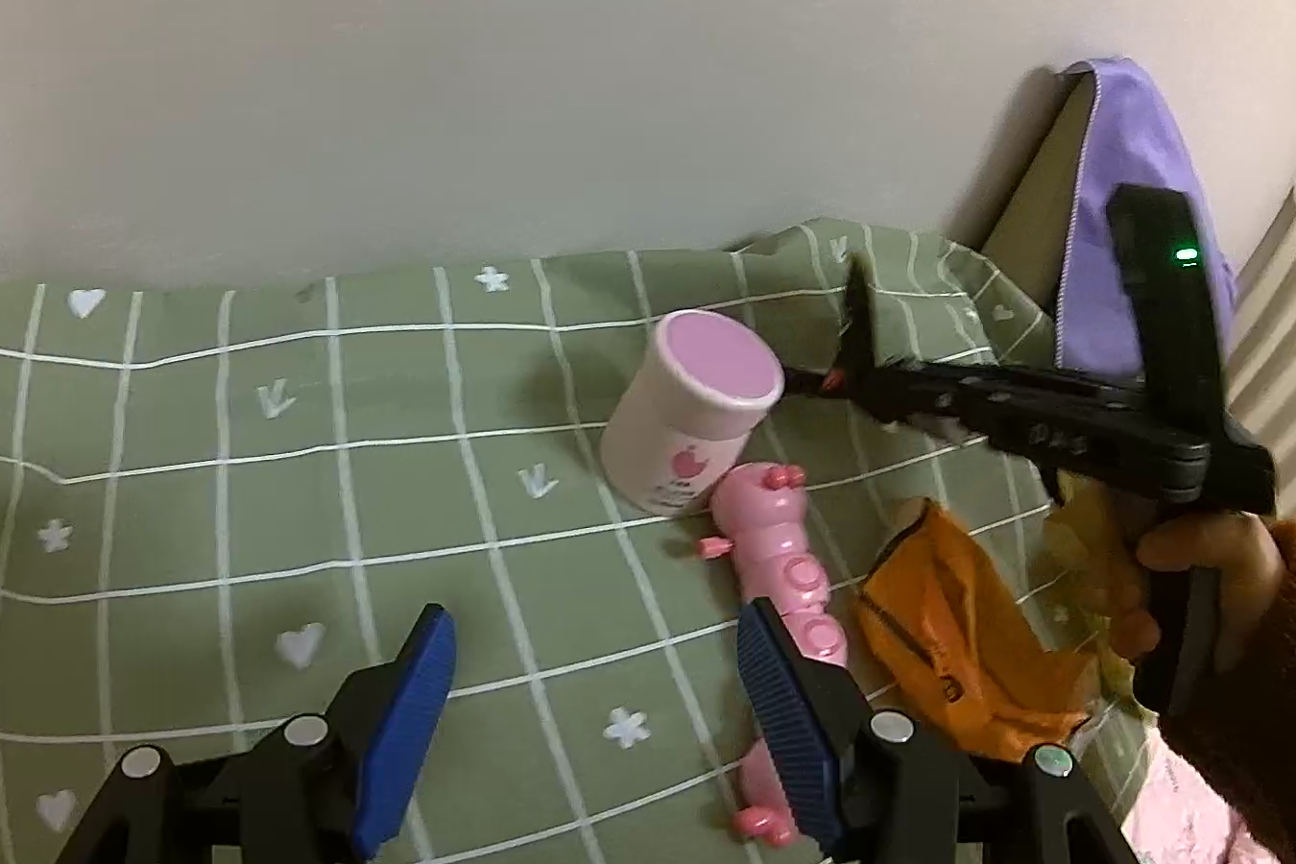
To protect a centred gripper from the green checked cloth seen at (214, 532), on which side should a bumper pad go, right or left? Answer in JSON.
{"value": "left"}

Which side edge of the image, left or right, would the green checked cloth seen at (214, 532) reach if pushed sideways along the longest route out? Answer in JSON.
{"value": "right"}

